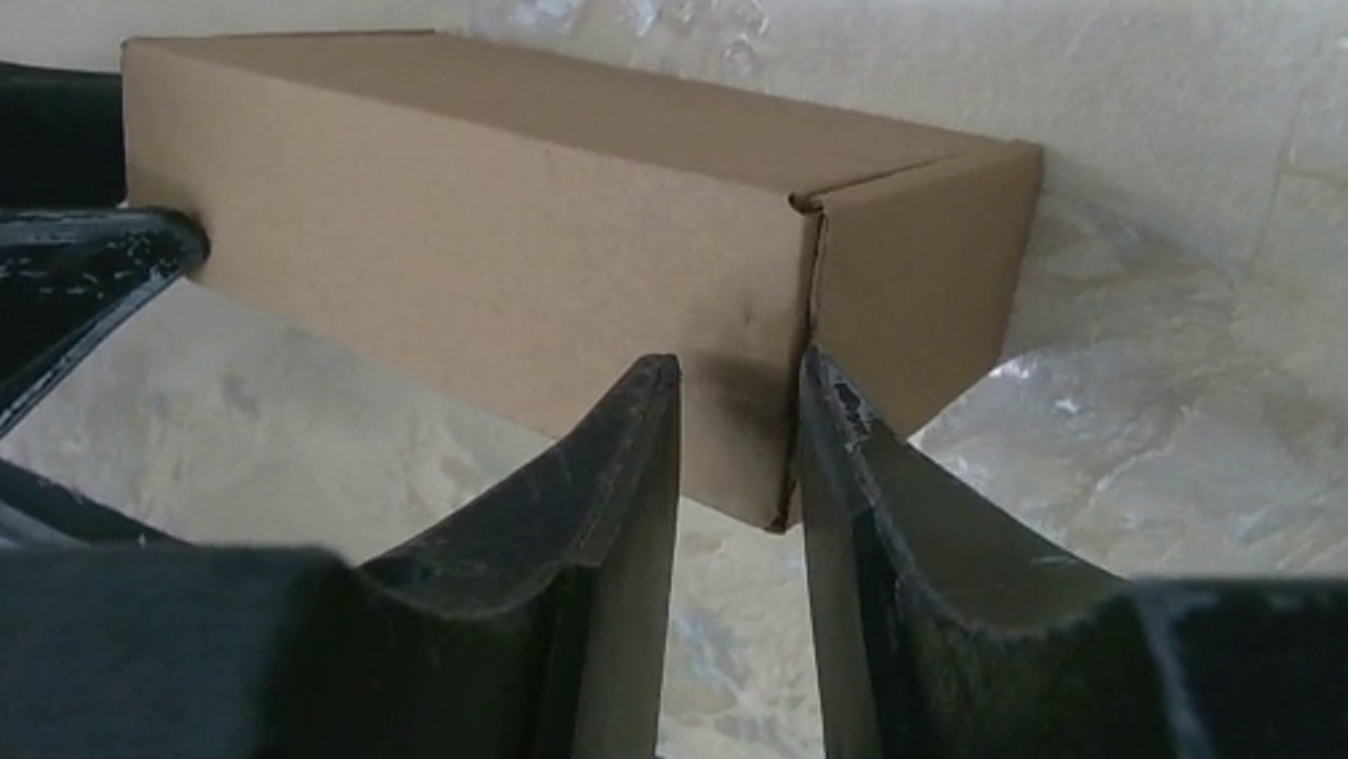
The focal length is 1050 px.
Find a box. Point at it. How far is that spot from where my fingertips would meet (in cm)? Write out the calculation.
Where the fingertips would meet: at (733, 371), depth ~ 14.9 cm
Box: at (504, 222), depth ~ 17.3 cm
Forward = object depth - fingertip depth = 17.3 - 14.9 = 2.4 cm
Right of the fingertips ~ -3.8 cm
Down from the fingertips ~ -2.2 cm
Total distance = sqrt(forward**2 + right**2 + down**2) = sqrt(2.4**2 + (-3.8)**2 + (-2.2)**2) = 5.0 cm
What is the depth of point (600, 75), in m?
0.25
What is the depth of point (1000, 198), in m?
0.20
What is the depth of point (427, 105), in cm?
18.6
